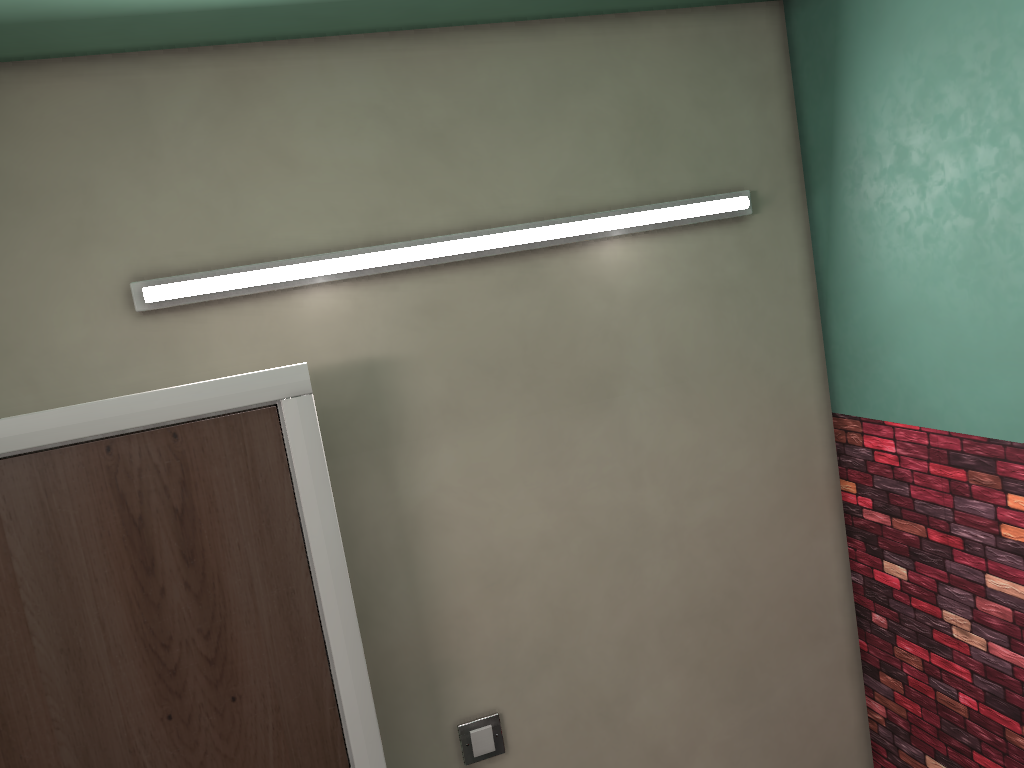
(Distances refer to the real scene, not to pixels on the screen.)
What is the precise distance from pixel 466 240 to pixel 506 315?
6.68 inches

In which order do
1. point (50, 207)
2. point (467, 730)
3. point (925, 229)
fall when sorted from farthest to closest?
point (467, 730) > point (925, 229) > point (50, 207)

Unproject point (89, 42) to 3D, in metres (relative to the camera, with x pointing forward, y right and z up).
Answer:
(1.338, -0.665, 0.538)

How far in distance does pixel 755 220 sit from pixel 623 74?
411mm

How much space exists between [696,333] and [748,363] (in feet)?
0.462

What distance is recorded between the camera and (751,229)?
1.786 m

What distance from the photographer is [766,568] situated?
1859mm

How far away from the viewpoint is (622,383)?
5.657 ft

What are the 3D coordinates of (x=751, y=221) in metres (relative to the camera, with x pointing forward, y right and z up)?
(1.784, 0.503, 0.341)

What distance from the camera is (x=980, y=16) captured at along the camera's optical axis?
1.335 m

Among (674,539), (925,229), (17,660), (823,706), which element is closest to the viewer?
(17,660)

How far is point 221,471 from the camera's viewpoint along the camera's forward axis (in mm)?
1345

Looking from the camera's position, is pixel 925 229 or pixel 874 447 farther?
pixel 874 447

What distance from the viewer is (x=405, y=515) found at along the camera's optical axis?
5.287ft

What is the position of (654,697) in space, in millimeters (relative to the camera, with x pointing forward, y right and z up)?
(1800, 302, -664)

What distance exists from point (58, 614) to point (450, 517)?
67.4 cm

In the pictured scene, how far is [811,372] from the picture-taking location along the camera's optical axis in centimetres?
185.6

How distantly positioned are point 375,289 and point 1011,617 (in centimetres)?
128.3

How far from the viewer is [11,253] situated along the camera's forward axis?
4.544ft

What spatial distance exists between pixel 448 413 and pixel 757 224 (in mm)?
767

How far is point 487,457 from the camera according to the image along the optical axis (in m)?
1.651

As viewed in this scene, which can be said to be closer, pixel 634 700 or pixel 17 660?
pixel 17 660

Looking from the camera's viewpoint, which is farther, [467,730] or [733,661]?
[733,661]
